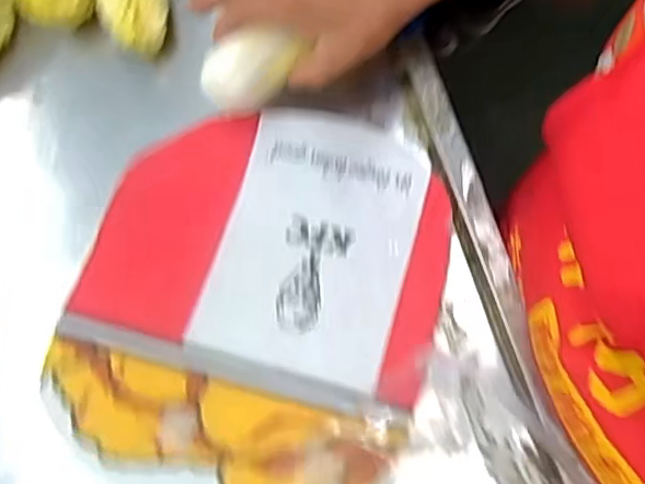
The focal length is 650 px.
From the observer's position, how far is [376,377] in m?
0.453

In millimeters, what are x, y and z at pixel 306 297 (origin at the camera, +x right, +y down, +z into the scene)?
(-10, 38, 475)

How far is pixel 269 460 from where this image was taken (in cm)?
44.4

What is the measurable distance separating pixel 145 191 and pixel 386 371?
220 mm

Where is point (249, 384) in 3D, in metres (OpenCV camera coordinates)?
(-0.047, 0.094, 0.462)

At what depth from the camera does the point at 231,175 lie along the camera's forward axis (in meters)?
0.493

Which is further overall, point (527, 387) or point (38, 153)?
point (38, 153)

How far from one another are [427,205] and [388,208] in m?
0.029

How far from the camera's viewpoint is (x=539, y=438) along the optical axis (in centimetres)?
42.6

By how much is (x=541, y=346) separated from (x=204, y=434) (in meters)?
0.233

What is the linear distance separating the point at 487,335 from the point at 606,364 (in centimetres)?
16.6

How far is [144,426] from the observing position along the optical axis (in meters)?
0.464

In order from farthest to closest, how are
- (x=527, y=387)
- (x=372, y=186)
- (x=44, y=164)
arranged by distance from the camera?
(x=44, y=164) → (x=372, y=186) → (x=527, y=387)

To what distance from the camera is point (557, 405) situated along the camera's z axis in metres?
0.336

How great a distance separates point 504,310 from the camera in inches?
16.72

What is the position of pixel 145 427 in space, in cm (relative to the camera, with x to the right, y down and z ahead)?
(-11.2, 11.8, 46.4)

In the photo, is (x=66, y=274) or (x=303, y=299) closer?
(x=303, y=299)

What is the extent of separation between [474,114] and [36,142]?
3.019 feet

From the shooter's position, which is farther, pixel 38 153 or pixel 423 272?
pixel 38 153

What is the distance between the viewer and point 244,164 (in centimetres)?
49.2

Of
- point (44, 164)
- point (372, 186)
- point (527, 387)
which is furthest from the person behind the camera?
point (44, 164)

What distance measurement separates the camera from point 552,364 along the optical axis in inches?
12.92

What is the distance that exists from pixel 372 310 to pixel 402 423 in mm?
77
